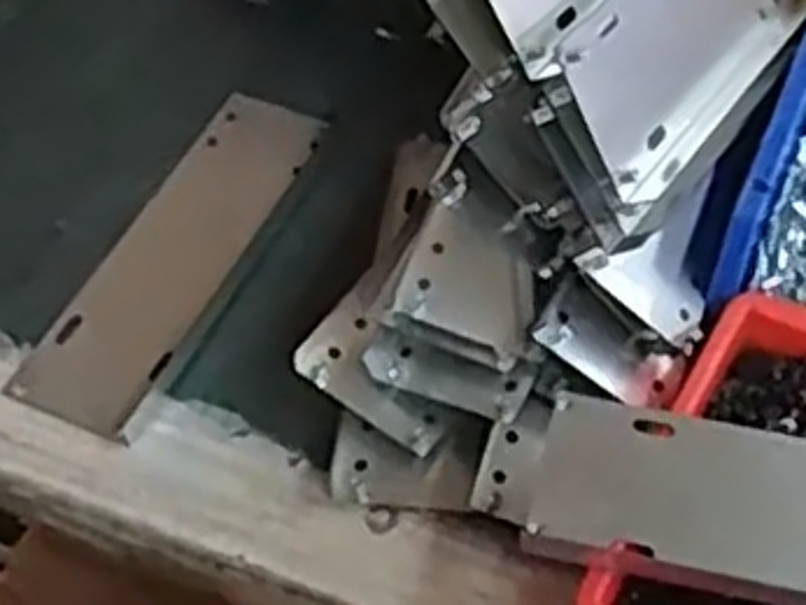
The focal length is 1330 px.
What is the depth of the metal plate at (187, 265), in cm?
58.9
